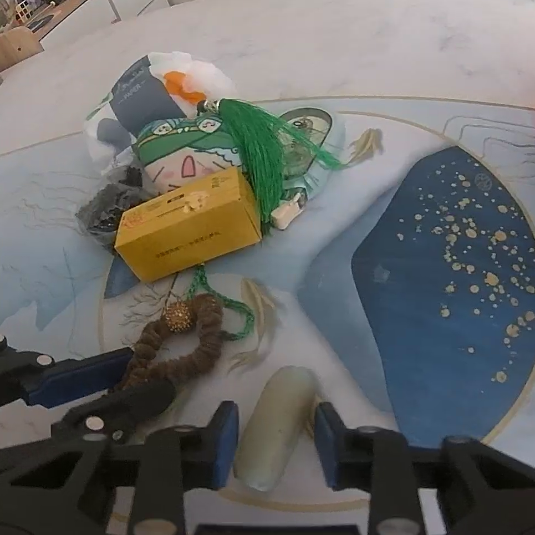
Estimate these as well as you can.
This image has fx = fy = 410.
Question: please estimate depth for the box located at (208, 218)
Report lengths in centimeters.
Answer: 19.6

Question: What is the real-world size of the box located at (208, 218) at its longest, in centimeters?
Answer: 7.6

